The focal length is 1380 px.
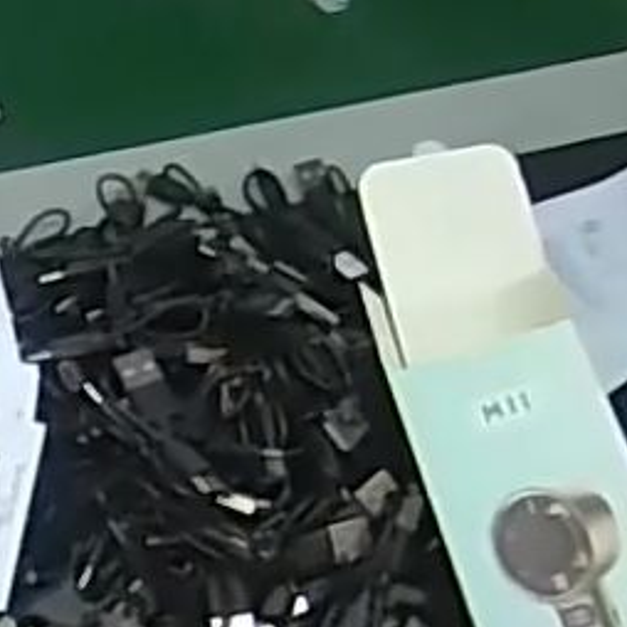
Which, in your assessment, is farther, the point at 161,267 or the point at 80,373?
the point at 161,267

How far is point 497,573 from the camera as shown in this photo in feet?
1.236

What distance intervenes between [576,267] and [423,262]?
3.43 inches

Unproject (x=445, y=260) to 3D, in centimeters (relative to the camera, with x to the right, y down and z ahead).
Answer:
(4.3, -1.7, 45.4)

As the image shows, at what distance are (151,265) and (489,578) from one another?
0.158 m

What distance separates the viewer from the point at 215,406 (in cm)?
43.8

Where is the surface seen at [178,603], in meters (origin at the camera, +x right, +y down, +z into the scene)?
(-0.040, 0.085, 0.410)

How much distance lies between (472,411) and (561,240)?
15.2 cm

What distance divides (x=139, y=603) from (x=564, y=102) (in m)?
0.264

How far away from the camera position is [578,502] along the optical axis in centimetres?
38.6

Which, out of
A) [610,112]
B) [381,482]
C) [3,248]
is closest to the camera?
[381,482]

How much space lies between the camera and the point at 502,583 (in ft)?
1.235

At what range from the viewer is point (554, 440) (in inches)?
15.34

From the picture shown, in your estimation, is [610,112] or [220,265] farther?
[610,112]

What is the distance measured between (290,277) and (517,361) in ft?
0.372

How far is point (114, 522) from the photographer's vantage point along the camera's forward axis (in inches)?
16.41

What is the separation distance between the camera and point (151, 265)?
0.461m

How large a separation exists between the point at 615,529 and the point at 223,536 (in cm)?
11.0

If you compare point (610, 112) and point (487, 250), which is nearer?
point (487, 250)

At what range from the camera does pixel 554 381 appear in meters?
0.391

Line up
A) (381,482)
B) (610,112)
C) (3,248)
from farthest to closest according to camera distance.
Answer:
(610,112)
(3,248)
(381,482)

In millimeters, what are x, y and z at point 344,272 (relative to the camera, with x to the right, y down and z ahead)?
(11, -15, 490)

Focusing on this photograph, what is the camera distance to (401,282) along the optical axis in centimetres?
44.7
